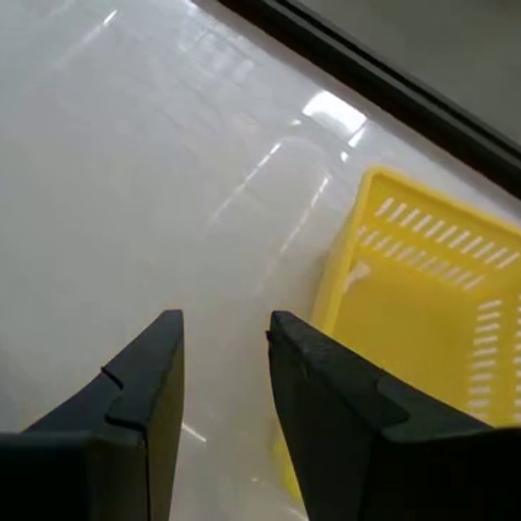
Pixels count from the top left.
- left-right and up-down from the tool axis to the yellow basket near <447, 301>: Right: 13 centimetres, then down: 6 centimetres.
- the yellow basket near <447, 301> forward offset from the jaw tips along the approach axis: 14 centimetres.
